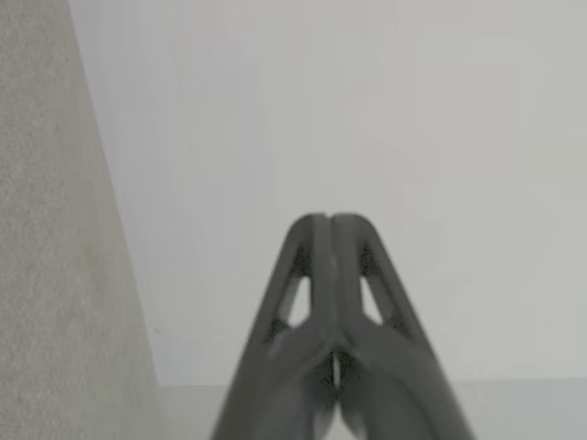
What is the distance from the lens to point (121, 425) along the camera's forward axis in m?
0.493

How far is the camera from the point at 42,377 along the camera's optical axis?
351mm

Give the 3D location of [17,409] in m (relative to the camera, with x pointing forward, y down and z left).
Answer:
(0.324, 0.082, 0.121)

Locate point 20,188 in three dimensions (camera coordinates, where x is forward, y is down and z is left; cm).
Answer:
(31.9, -1.5, 12.3)

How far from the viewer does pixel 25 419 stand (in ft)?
1.093

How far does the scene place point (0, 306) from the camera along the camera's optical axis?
0.994 feet

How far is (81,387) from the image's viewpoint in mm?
404

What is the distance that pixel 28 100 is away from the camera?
0.328 meters

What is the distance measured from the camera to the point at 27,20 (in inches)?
13.01

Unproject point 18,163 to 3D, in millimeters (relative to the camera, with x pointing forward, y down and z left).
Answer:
(319, -27, 124)

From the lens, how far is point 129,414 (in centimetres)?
52.0

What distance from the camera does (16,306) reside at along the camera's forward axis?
31.9 cm
